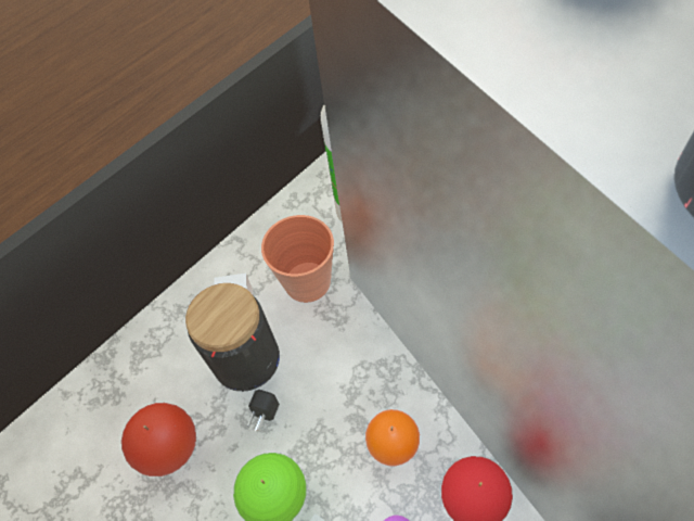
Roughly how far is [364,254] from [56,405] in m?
0.422

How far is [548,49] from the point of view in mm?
355

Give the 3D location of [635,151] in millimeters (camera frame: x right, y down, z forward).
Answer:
(146, -55, 311)

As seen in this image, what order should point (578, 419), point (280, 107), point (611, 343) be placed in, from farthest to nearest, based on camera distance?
point (280, 107)
point (578, 419)
point (611, 343)

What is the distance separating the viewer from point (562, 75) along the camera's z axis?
0.343 metres

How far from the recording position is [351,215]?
68.1 cm

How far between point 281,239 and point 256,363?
0.557 feet

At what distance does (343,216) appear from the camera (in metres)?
0.712

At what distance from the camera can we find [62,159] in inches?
76.94

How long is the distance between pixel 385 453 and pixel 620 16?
478mm

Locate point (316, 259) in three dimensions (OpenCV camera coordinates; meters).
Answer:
(-0.041, -0.001, 0.844)

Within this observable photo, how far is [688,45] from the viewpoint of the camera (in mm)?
348

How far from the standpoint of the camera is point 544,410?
0.504 meters

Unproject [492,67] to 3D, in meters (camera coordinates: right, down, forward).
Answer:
(0.082, -0.109, 0.350)

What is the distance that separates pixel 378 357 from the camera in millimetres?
776

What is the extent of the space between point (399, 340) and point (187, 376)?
268 mm

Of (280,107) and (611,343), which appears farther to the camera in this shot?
(280,107)

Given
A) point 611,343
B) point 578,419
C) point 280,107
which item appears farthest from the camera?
point 280,107

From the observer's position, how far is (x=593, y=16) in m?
0.366

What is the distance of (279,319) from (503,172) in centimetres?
50.0

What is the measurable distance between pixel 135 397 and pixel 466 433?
40.3 centimetres
